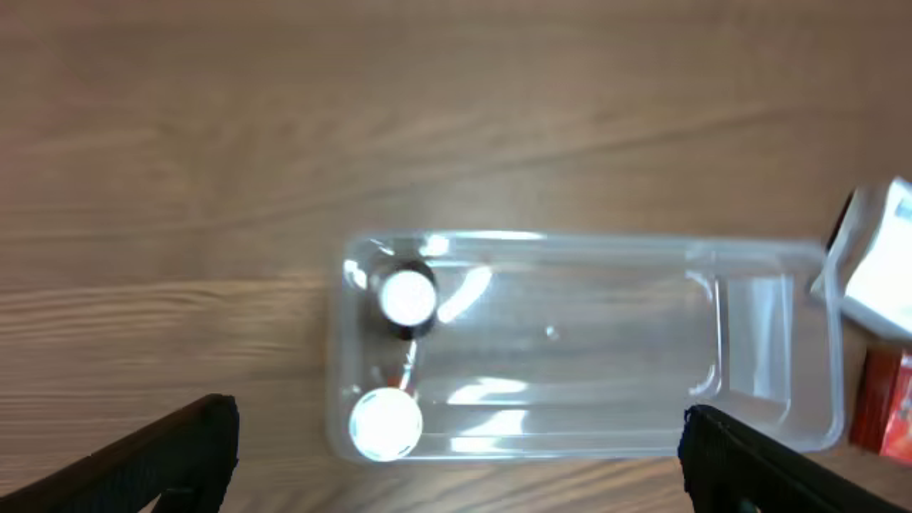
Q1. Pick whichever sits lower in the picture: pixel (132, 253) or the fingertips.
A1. The fingertips are lower in the picture.

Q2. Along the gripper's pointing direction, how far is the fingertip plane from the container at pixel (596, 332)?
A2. 24 cm or so.

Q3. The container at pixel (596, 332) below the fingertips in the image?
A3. No.

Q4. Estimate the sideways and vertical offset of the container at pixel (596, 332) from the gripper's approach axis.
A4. You'd move 11 cm to the right and 15 cm down.

